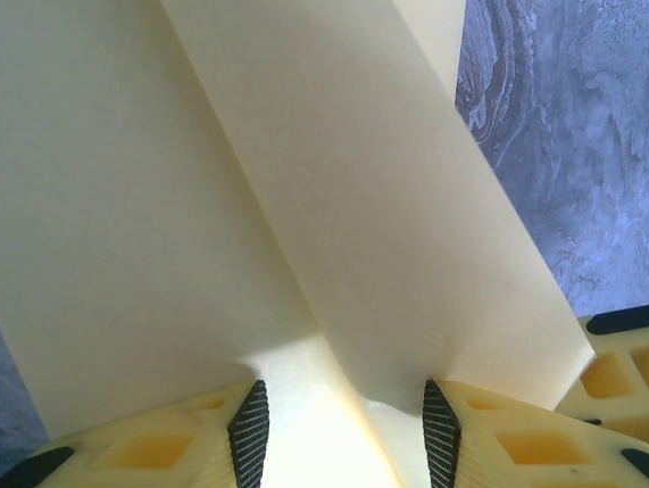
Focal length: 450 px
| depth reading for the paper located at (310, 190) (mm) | 82 |
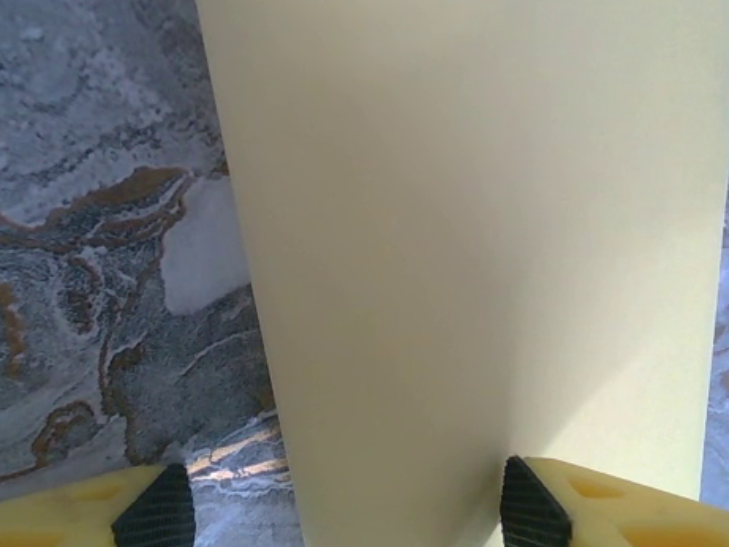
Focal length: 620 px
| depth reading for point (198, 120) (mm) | 76 |
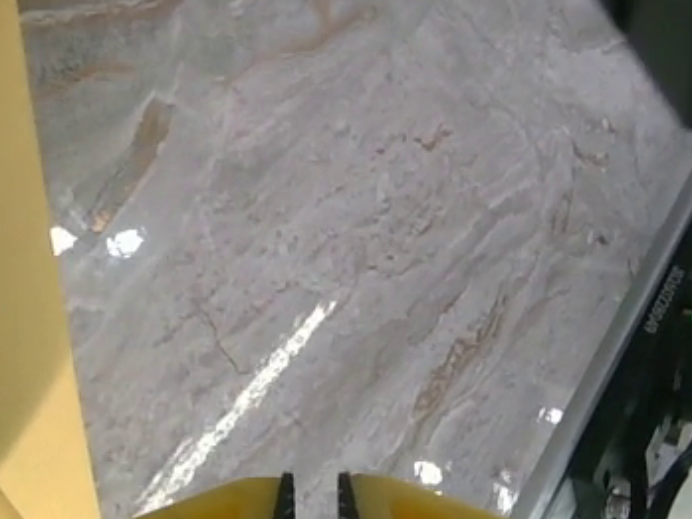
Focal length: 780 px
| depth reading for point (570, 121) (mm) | 256 |
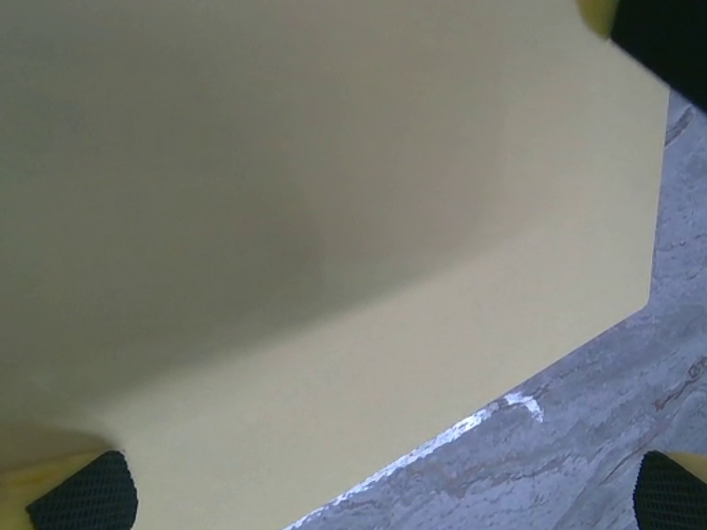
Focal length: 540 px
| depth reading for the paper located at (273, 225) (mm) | 99 |
